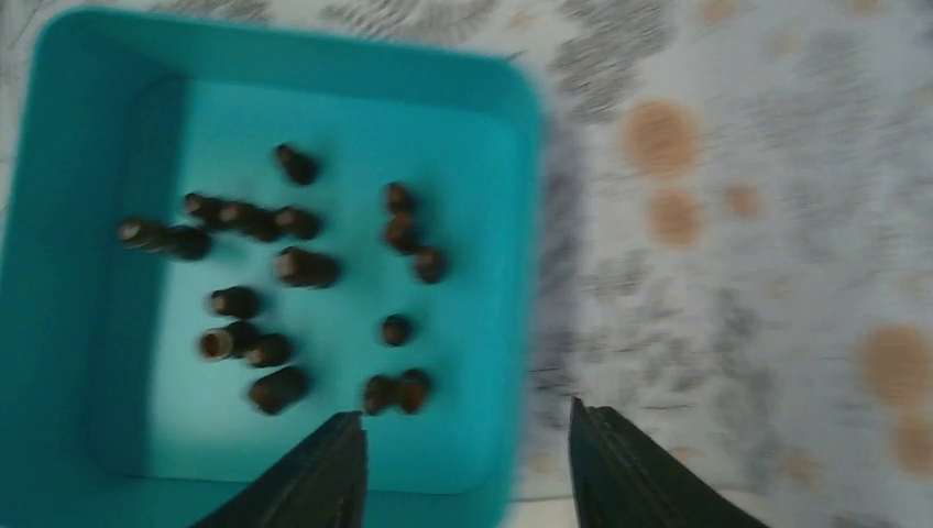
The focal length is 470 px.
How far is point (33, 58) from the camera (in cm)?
16.5
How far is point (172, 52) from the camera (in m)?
0.196
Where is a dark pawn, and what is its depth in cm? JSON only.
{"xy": [276, 389], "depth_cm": 18.8}
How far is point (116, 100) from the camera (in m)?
0.206
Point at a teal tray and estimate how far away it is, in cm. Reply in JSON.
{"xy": [169, 96], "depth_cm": 22.0}
